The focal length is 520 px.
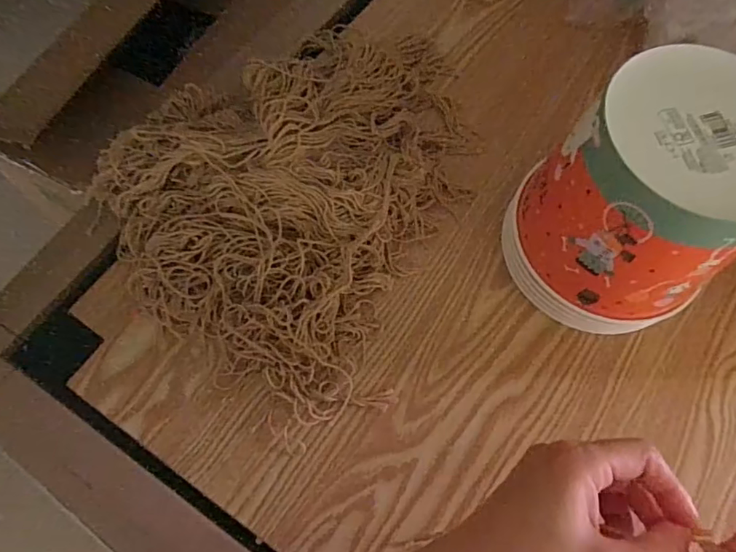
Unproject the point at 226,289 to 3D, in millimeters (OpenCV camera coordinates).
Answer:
(-110, 11, 405)

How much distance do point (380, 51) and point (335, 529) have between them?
1.348ft

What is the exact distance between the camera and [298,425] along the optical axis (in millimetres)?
387

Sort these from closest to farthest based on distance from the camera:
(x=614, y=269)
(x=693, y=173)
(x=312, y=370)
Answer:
(x=693, y=173) < (x=614, y=269) < (x=312, y=370)

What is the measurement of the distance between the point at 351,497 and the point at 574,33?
0.507 m

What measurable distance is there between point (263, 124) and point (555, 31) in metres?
0.342

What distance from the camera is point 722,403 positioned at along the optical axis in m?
0.405

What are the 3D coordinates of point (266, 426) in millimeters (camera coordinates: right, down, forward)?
(-76, 112, 389)

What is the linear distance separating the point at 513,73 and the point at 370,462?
0.407 metres

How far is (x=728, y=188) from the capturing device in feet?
0.957

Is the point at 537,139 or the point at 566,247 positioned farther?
the point at 537,139

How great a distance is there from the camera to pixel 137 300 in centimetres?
41.1

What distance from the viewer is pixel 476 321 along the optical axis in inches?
16.81

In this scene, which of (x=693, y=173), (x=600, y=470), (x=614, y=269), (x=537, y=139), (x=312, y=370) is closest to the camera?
(x=600, y=470)

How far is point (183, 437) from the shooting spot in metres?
0.387

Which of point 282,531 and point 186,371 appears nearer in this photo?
point 282,531

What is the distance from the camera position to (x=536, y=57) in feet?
1.768

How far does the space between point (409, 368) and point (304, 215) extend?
0.147m

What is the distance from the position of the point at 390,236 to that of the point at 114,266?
22.8 centimetres

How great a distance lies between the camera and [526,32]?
55.0 centimetres

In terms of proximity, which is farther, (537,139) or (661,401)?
(537,139)

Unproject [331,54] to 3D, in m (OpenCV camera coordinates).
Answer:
(-0.037, -0.225, 0.526)

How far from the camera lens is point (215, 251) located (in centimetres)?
40.9
